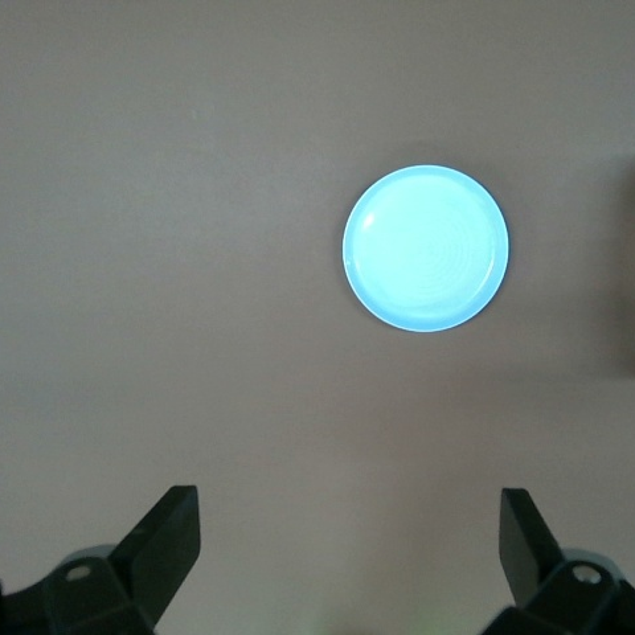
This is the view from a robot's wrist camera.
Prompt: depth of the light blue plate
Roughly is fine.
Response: 586 millimetres.

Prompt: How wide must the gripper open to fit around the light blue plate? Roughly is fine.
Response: 186 millimetres.

